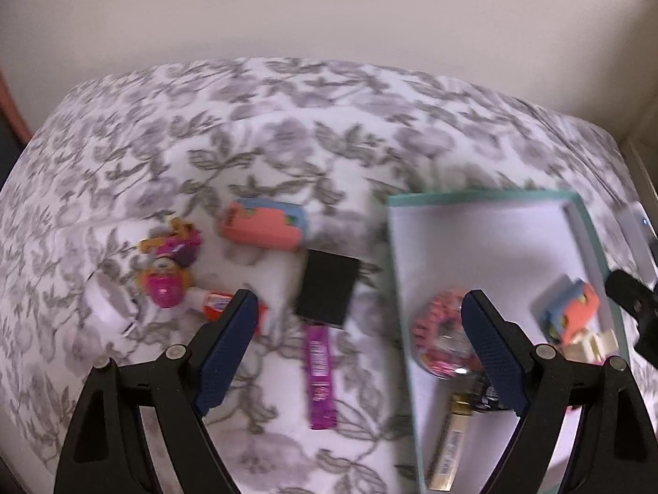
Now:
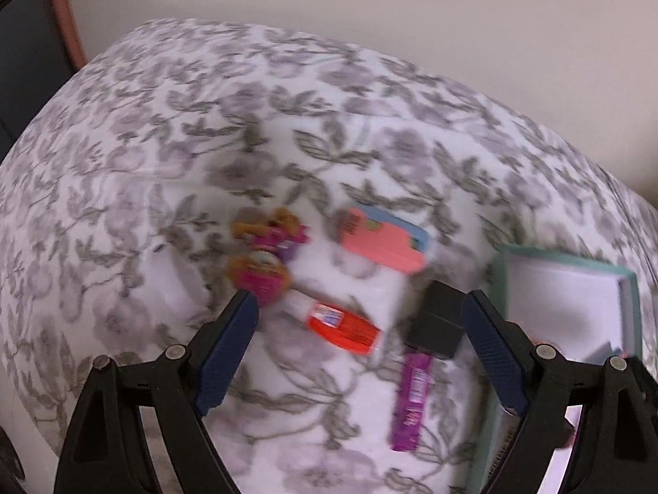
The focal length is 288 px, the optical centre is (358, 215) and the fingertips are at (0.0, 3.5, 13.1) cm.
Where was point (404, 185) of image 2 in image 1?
[286, 170]
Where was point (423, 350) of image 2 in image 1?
[312, 321]
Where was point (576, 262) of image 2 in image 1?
[497, 198]
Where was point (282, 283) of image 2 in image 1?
[181, 282]
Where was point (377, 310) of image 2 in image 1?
[269, 291]
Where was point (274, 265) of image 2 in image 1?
[170, 267]
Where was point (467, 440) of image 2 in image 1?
[397, 413]
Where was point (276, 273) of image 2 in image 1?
[172, 274]
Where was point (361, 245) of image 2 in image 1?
[242, 234]
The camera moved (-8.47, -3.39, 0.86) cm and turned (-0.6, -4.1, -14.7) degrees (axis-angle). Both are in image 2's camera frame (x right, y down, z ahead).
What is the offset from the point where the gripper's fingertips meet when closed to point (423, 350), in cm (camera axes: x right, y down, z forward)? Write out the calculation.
Match in image 1: (312, 321)
Lens distortion: too large to triangulate
Depth by eye ≈ 18.7 cm
Right of the camera ≈ 4.7 cm
Down from the camera ≈ 9.6 cm
Offset = (right, down, depth) - fingertips = (4.7, 9.6, 18.7) - (0.0, 3.5, 13.1) = (4.7, 6.1, 5.6) cm
Is that point where the fingertips would close? no
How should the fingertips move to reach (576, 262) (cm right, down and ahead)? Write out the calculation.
Match in image 1: (497, 198)
Lens distortion: too large to triangulate
Depth by eye ≈ 23.3 cm
Right of the camera ≈ 22.7 cm
Down from the camera ≈ 4.9 cm
Offset = (right, down, depth) - fingertips = (22.7, 4.9, 23.3) - (0.0, 3.5, 13.1) = (22.7, 1.4, 10.2) cm
Is that point where the fingertips would close? no
